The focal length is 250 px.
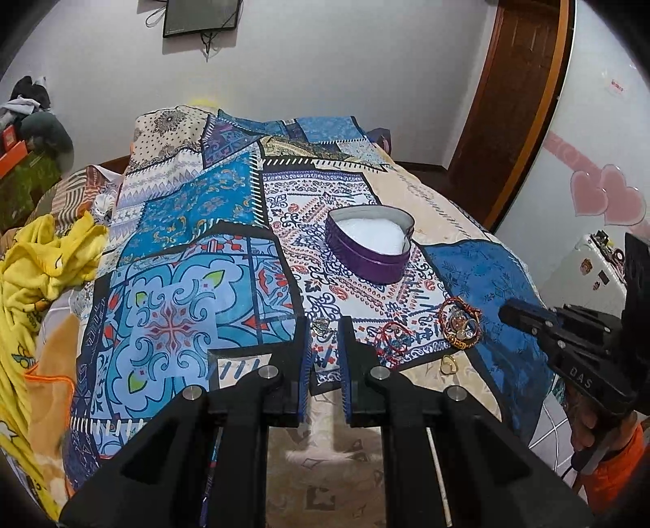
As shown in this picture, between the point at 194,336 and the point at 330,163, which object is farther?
the point at 330,163

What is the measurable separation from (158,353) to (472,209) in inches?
86.48

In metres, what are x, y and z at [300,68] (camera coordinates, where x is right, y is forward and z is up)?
(-0.146, 1.143, 1.135)

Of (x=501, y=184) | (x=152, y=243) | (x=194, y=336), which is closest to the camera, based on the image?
(x=194, y=336)

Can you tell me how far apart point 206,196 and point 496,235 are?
1404 millimetres

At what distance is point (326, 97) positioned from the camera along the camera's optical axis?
1342 mm

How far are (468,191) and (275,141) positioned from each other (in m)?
1.963

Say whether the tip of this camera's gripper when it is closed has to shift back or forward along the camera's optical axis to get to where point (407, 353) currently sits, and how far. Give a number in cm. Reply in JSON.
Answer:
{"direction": "forward", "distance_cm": 4.5}

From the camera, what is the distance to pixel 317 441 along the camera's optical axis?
0.395 feet

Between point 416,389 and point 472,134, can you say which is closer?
point 416,389

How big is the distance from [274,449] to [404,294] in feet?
0.594

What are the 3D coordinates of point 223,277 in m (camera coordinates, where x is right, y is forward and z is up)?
(-0.077, 0.179, -0.012)

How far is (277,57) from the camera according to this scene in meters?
1.041

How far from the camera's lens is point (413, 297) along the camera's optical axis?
0.233 meters

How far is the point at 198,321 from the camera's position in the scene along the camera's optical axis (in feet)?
0.517

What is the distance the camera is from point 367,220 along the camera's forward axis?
0.291 m

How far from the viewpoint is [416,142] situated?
185.3cm

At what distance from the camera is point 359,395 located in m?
0.071

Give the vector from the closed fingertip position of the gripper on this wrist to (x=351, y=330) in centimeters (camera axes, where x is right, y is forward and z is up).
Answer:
(1.2, -2.3, 0.4)

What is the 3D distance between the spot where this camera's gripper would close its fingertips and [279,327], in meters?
0.050

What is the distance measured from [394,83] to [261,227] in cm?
174.7

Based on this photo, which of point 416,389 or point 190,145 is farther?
point 190,145

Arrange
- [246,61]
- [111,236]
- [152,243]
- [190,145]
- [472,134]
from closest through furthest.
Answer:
[152,243], [111,236], [190,145], [246,61], [472,134]

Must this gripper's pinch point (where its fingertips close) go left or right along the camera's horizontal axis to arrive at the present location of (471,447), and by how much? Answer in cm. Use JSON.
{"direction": "right", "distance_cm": 3.8}

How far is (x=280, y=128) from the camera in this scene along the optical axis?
2.584 feet

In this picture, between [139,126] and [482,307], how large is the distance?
2.716ft

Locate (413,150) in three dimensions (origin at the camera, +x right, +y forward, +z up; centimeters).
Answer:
(76.6, 191.5, 95.9)
